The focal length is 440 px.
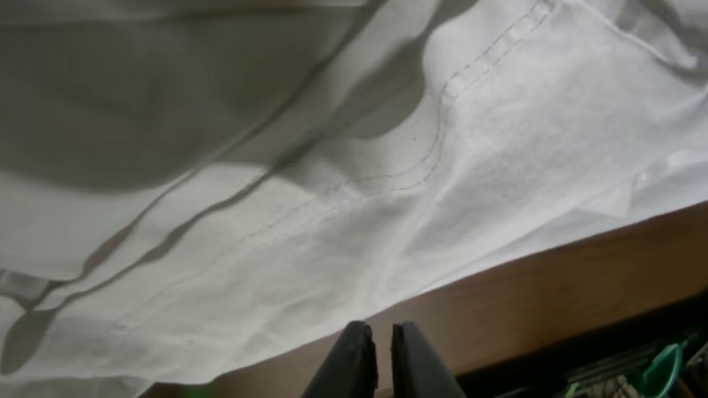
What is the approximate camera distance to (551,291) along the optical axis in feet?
0.850

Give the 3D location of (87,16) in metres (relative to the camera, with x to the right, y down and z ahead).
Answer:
(-0.059, -0.040, 0.098)

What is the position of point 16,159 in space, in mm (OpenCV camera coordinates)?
(-74, -9, 100)

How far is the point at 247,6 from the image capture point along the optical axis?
105 mm

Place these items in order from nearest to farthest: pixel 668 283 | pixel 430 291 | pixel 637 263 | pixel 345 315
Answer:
pixel 345 315 → pixel 430 291 → pixel 637 263 → pixel 668 283

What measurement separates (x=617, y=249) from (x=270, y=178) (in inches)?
8.74

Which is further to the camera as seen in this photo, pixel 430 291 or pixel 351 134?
pixel 430 291

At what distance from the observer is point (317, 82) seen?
0.368 feet

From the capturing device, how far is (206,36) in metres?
0.104

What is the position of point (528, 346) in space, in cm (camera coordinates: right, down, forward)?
(12.6, 10.7, 30.7)

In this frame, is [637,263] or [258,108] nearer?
[258,108]

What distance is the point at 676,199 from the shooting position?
197mm

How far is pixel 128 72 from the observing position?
0.102m

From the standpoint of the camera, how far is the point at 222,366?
150 mm

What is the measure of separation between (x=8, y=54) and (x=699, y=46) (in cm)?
19.9

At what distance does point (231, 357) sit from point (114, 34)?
0.104 m

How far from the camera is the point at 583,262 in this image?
0.244 m

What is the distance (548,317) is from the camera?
0.925 ft

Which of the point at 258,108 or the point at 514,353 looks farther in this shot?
the point at 514,353

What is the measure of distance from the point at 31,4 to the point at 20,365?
4.05 inches

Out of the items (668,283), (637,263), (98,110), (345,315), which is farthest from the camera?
(668,283)

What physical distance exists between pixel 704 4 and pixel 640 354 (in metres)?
0.302
